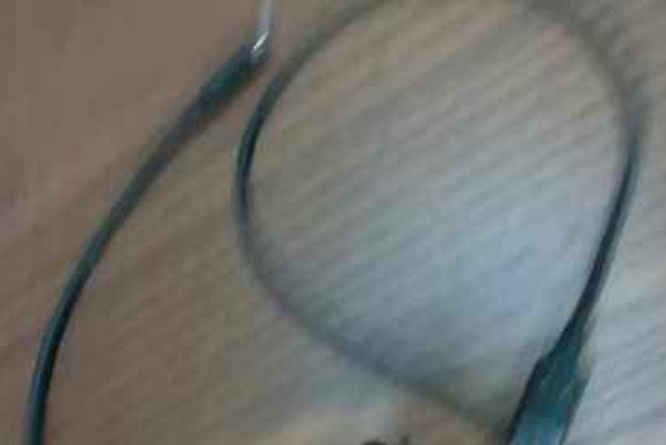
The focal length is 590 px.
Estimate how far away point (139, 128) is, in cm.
21.0
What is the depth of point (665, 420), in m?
0.167
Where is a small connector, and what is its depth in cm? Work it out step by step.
Pixel: (555, 386)
Edge pixels: (518, 403), (570, 424)
Size in the image = √((570 - 518)² + (424 - 403)²) = 56 px
True size ≈ 1.6 cm
Depth = focal length × true size / size in the image = 590 × 1.6 / 56 = 16.9 cm
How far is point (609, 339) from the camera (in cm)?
17.4
